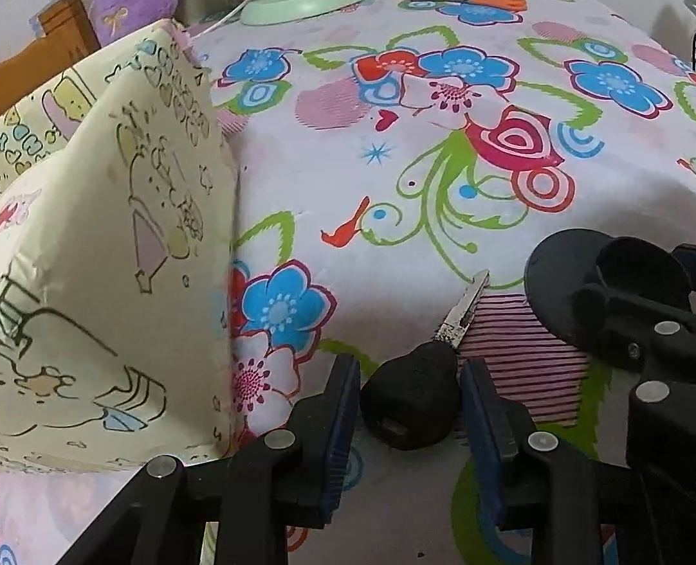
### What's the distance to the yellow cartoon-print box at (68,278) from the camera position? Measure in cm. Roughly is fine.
6 centimeters.

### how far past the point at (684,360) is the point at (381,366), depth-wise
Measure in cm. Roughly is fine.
7 centimeters.

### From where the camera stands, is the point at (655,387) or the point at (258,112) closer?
The point at (655,387).

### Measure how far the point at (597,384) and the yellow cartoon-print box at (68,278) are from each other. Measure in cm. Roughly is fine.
15 centimeters.

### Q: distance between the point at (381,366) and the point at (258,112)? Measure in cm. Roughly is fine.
20 centimeters.

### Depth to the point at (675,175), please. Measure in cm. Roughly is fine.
15 centimeters.

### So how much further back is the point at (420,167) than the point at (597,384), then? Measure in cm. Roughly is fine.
7 centimeters.

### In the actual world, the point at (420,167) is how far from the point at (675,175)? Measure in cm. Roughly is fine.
14 centimeters.

